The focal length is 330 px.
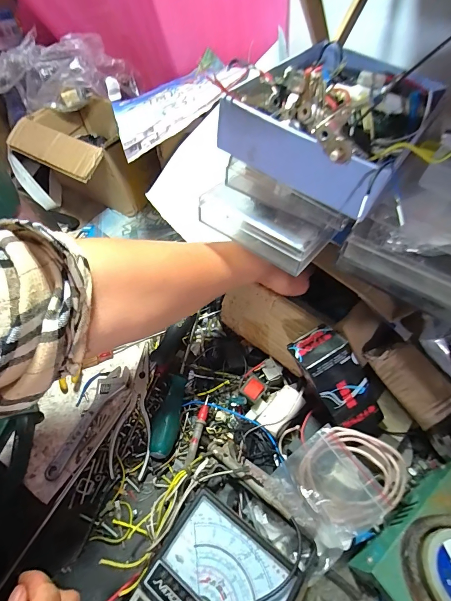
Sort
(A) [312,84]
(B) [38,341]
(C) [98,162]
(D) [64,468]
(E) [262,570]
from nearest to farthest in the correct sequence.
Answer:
(B) [38,341] < (A) [312,84] < (E) [262,570] < (D) [64,468] < (C) [98,162]

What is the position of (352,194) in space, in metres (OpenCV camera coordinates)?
(0.088, -0.073, 0.226)

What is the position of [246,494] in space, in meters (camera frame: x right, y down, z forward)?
(0.022, 0.204, 0.344)

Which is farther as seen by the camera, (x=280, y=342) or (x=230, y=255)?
(x=280, y=342)

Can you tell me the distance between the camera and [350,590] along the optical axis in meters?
0.30

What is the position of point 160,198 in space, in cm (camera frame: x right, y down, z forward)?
(-8.6, -13.4, 42.8)

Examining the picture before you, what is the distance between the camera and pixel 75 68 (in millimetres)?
568

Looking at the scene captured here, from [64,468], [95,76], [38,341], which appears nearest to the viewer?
[38,341]

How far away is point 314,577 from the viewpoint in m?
0.30

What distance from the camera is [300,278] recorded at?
1.306 feet

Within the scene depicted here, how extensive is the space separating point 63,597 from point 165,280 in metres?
0.27

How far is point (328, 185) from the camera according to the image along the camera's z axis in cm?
23.2

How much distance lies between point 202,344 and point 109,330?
8.52 inches

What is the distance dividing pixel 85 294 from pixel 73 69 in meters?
0.55

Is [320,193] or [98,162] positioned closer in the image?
[320,193]

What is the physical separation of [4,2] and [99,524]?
1057 mm

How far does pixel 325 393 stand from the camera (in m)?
0.33

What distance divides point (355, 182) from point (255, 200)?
0.305 feet

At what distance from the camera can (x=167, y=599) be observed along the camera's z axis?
0.27m

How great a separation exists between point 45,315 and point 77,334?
2.8 centimetres

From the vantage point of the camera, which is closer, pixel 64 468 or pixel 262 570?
pixel 262 570

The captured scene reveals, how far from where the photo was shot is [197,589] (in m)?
0.28

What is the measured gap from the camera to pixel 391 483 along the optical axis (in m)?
0.31
